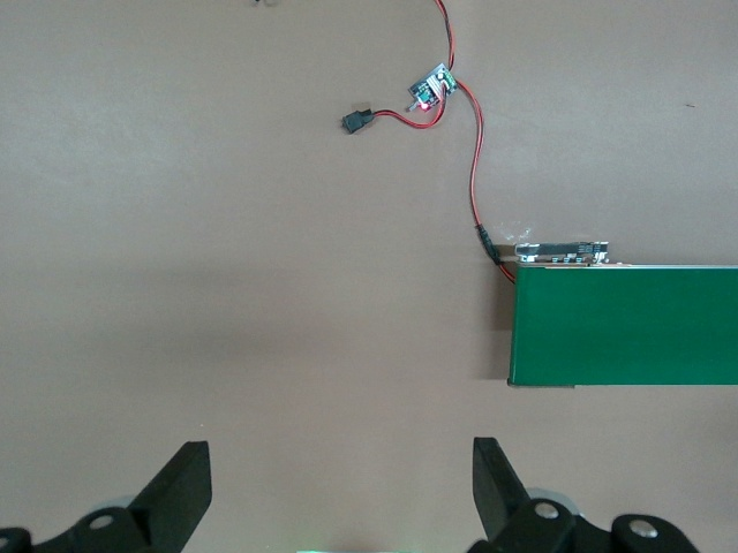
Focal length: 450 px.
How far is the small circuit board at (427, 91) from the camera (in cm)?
52.7
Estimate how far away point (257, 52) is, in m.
0.542
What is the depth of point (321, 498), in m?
0.665
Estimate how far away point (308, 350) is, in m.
0.618
